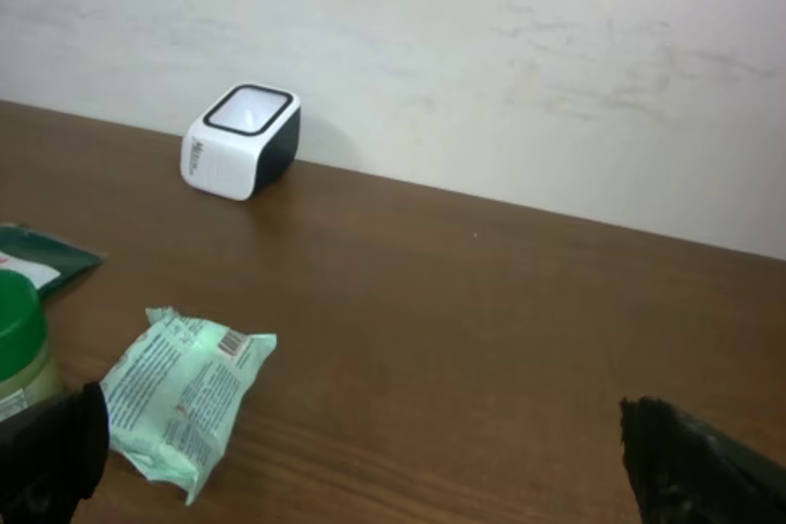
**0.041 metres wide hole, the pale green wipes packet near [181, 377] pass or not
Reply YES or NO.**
NO

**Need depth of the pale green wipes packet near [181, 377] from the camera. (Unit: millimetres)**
277

